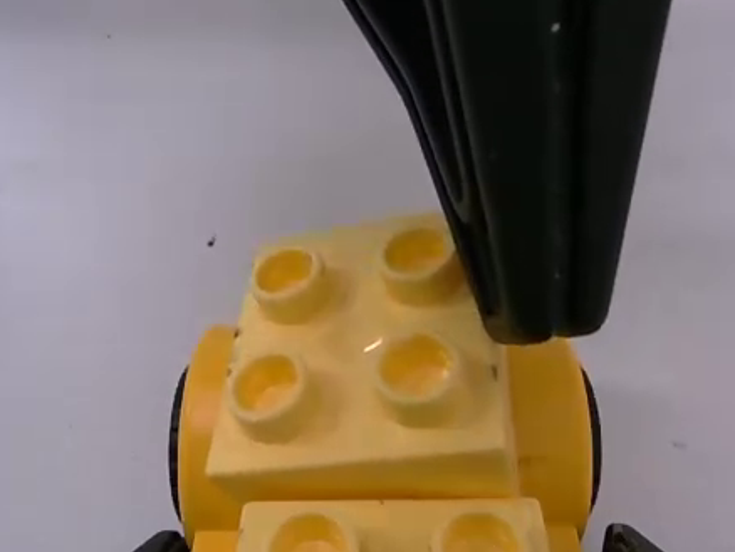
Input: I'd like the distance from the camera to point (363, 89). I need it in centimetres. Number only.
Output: 21.1
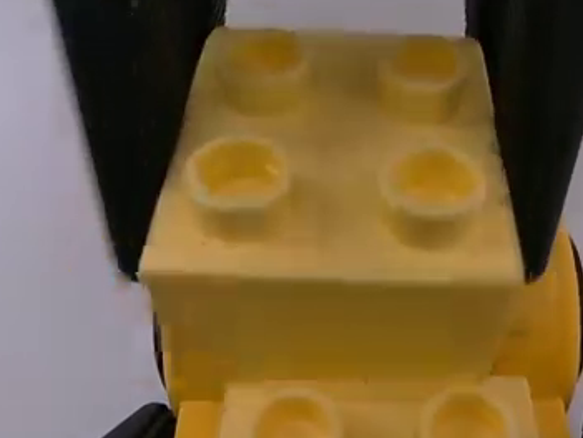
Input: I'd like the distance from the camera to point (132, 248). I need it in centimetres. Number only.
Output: 6.6
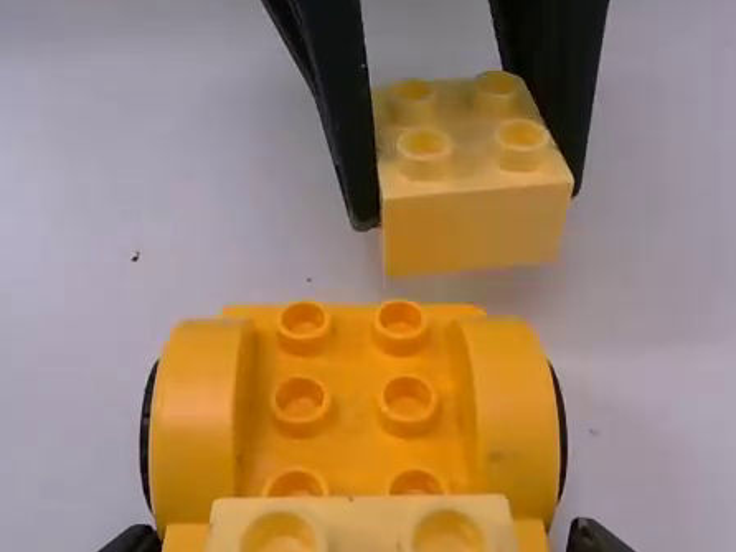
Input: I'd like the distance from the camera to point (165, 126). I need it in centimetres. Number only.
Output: 19.6
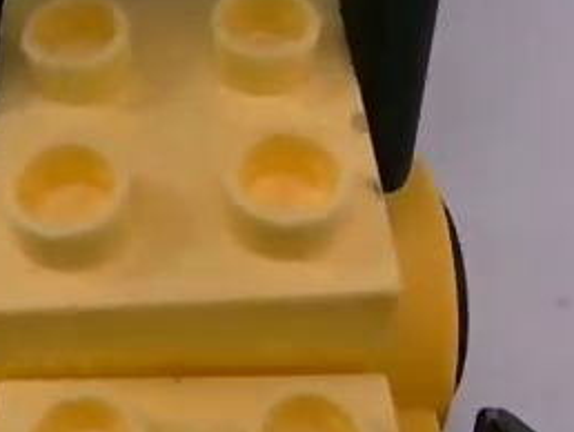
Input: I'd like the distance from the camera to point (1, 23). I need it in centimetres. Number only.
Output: 7.6
